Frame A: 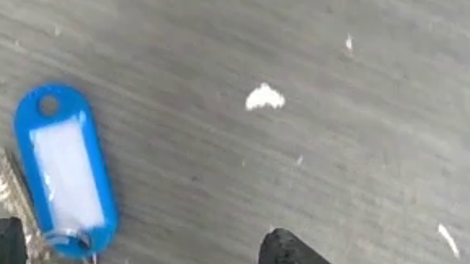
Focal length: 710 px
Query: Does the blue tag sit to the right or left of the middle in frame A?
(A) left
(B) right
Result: A
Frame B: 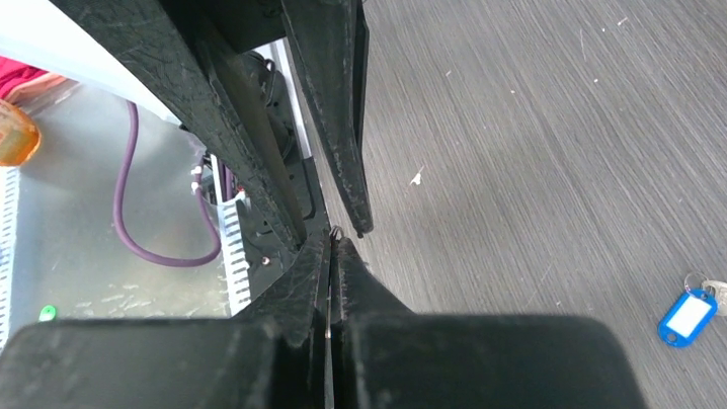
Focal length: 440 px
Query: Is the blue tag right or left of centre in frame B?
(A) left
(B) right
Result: B
